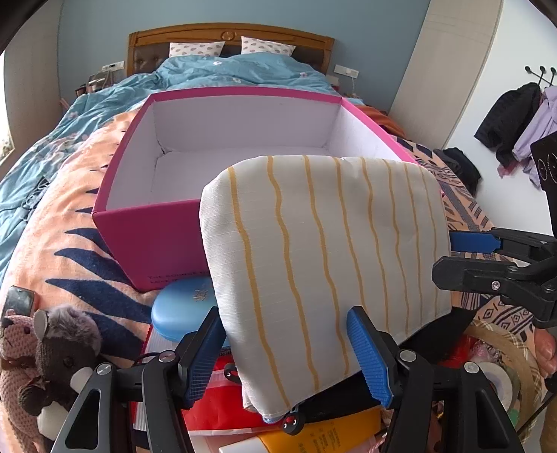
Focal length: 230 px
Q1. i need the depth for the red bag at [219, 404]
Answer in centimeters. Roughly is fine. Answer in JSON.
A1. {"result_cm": 11}

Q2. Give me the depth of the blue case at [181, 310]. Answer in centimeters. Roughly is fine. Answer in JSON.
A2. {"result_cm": 14}

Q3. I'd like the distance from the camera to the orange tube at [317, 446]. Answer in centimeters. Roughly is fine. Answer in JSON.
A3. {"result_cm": 9}

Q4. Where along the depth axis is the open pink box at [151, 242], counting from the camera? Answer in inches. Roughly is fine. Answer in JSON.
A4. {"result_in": 5}

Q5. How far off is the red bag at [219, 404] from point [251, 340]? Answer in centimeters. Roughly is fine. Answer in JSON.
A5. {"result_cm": 6}

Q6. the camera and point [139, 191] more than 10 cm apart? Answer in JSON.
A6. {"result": true}

